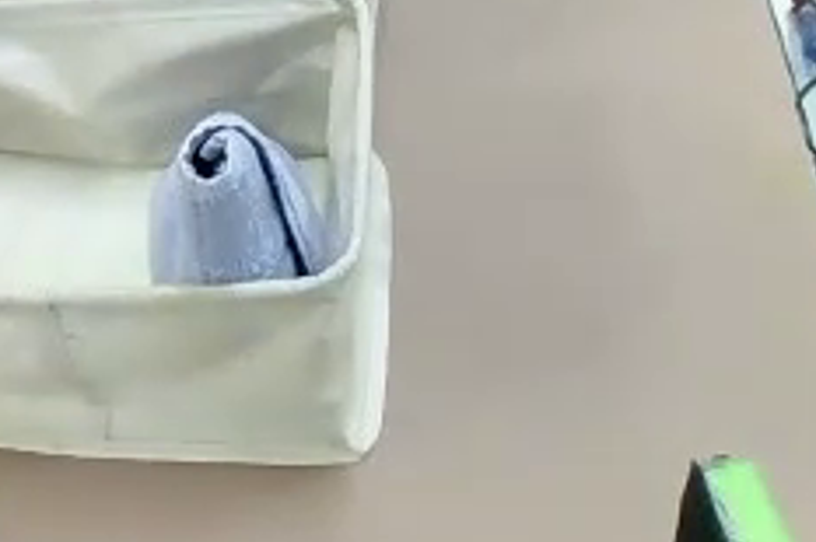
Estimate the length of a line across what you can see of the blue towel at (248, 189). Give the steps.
Actual size ≈ 6.6 cm
Edge pixels: (248, 124), (248, 281)
Size in pixels = 281 - 124 = 157 px
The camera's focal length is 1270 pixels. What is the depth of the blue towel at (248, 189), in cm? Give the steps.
Depth = focal length · actual size / size in pixels = 1270 · 6.6 / 157 = 53.4 cm
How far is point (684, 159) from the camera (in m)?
0.76
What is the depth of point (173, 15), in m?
0.69
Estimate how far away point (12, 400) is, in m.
0.59
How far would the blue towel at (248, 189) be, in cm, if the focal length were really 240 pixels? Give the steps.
Depth = focal length · actual size / size in pixels = 240 · 6.6 / 157 = 10.1 cm
